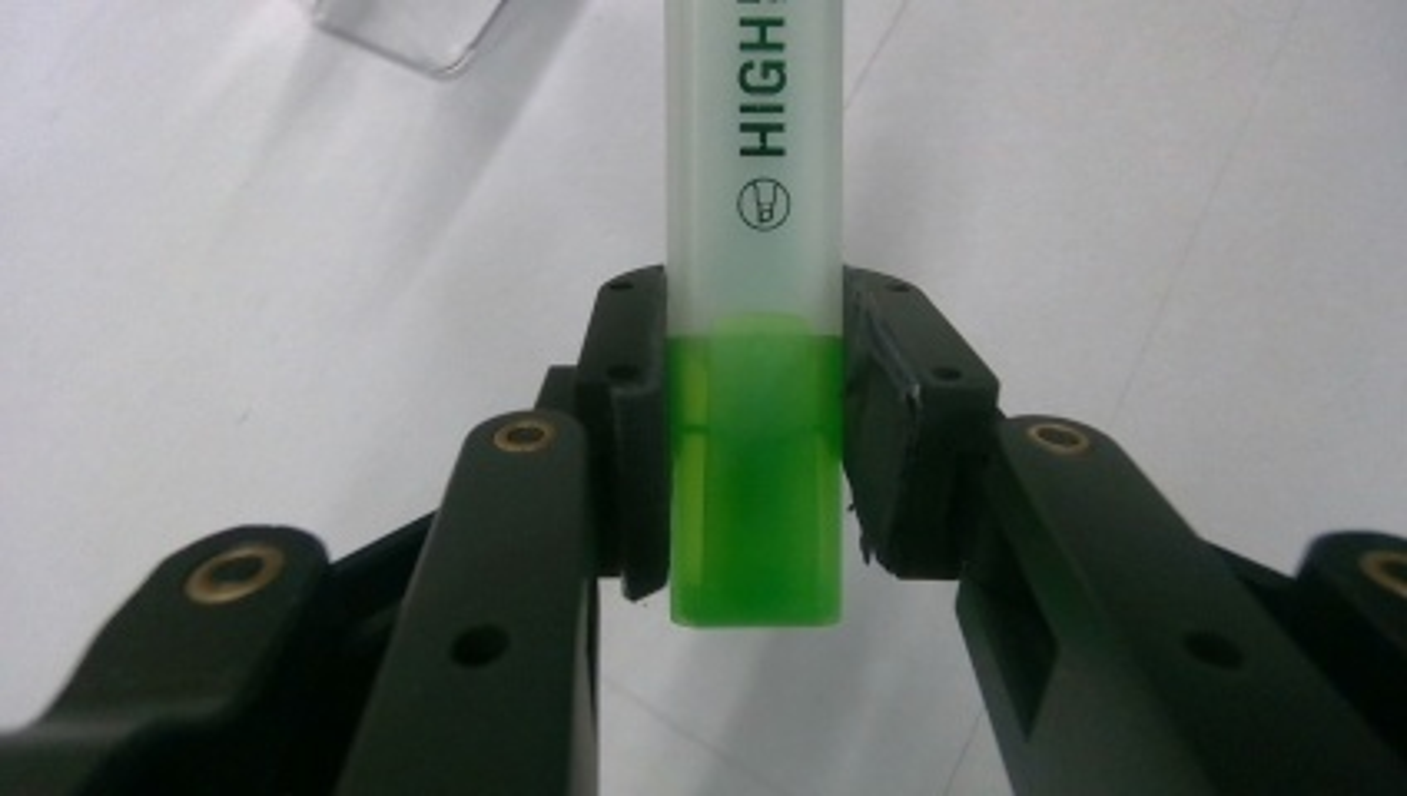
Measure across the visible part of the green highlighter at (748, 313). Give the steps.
Real size ~ 2.2 cm
Edges: (668, 313), (841, 313)
Apparent size = 841 - 668 = 173 px
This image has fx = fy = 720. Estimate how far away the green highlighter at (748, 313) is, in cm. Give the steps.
Depth = focal length * real size / apparent size = 720 * 2.2 / 173 = 9.2 cm
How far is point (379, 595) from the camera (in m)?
0.071
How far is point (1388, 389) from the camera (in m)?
0.159
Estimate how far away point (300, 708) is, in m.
0.057
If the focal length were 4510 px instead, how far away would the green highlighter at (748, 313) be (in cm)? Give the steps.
Depth = focal length * real size / apparent size = 4510 * 2.2 / 173 = 57.4 cm
